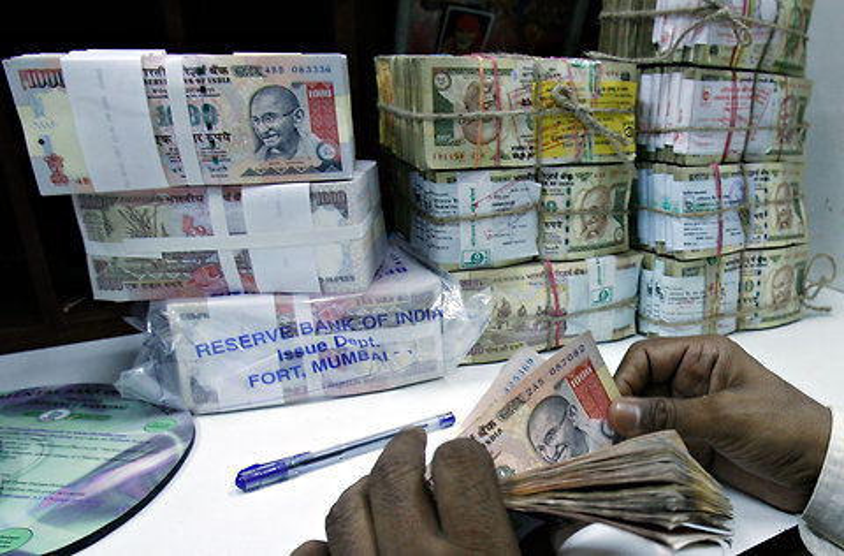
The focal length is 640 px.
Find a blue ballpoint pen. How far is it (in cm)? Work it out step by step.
Pixel: (327, 456)
Endpoints: (234, 482), (452, 417)
Apparent span = sqrt((452 - 234)^2 + (482 - 417)^2) = 227 px
Real span ≈ 12.5 cm
Depth = focal length * real span / apparent span = 640 * 12.5 / 227 = 35.2 cm
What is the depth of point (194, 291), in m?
0.398
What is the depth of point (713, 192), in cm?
45.7
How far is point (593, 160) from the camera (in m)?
0.453
